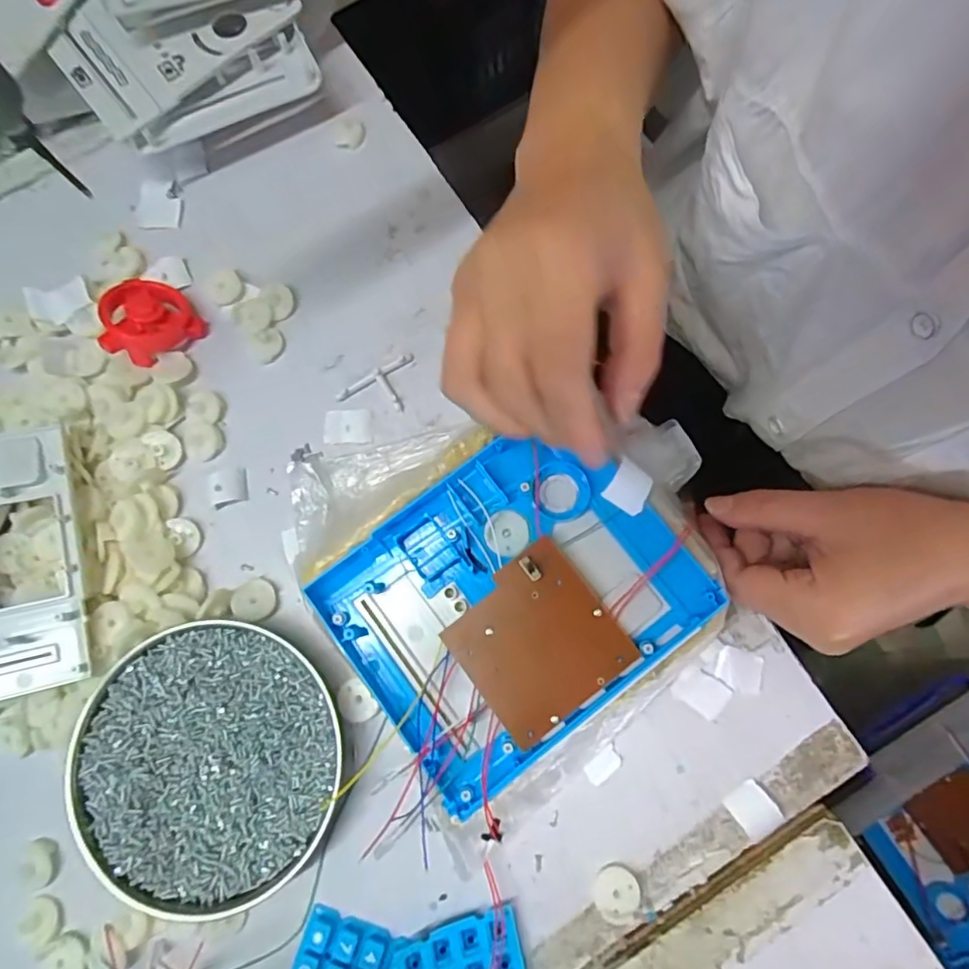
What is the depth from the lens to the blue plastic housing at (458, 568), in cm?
28.3
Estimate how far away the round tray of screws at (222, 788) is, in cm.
29.5
